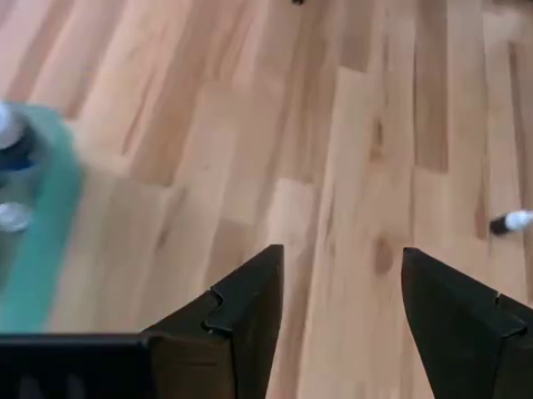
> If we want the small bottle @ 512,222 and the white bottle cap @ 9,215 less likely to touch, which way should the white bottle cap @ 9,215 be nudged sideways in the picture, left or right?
Left
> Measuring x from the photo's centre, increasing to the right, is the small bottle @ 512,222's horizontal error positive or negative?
Positive
